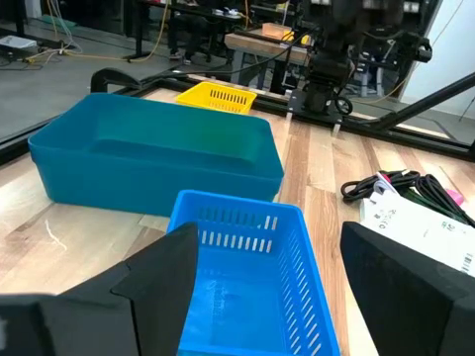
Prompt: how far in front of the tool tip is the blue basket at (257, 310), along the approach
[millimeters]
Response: Approximately 113 mm.

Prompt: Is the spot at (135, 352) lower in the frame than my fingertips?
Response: Yes.

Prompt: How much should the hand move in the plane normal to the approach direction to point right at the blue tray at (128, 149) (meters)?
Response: 0.179 m left, 0.059 m down.

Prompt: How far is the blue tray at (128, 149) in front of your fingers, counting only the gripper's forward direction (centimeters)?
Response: Approximately 35.3 cm.

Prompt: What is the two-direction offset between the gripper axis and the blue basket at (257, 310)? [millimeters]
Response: 1 mm right, 132 mm down.

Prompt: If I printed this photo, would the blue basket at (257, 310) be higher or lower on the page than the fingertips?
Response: Lower.

